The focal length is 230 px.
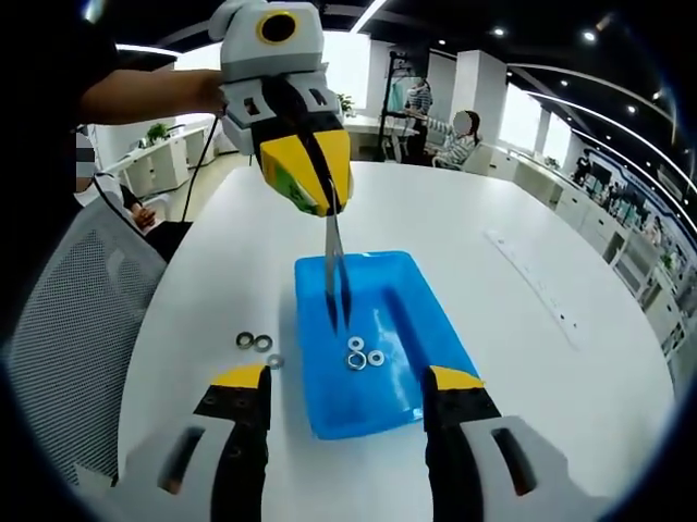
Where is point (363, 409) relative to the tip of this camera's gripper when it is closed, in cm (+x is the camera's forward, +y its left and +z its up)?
(3.8, -0.7, -5.7)

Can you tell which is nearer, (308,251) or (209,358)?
(209,358)

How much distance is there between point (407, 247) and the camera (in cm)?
35.0

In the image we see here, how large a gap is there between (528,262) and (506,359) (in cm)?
25.3

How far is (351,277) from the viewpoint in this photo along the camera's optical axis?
25.2 cm

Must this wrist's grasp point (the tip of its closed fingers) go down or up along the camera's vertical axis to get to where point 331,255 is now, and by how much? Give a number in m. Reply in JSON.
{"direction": "up", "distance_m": 0.068}

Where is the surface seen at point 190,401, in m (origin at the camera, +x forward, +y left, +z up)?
(0.143, 0.145, -0.123)

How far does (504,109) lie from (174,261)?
5.33 metres

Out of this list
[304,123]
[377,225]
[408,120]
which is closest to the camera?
[304,123]

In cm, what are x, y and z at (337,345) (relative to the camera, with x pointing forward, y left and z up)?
(21.2, 1.3, -7.6)

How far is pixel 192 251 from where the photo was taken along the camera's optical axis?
30.4cm

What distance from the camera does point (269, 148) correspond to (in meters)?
0.10

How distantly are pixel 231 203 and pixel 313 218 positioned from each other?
0.648 ft

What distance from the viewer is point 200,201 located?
2.08m

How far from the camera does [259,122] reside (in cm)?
10.5

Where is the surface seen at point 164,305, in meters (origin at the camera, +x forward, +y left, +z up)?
(0.220, 0.235, -0.050)

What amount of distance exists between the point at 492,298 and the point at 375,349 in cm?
19.0

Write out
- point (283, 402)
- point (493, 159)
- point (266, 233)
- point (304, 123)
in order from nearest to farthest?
point (304, 123), point (283, 402), point (266, 233), point (493, 159)

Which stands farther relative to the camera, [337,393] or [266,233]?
[266,233]

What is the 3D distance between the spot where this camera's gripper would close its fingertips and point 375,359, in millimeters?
83

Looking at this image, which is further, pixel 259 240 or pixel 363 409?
pixel 259 240

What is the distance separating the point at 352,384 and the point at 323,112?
0.684 feet

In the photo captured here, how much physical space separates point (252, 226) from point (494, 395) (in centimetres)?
41.9

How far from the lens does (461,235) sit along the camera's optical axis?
0.40 meters

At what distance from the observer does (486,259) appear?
0.34 meters

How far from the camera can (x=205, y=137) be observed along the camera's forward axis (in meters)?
2.89

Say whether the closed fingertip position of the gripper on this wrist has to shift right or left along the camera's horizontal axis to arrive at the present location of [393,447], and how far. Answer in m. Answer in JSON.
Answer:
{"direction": "right", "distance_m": 0.031}
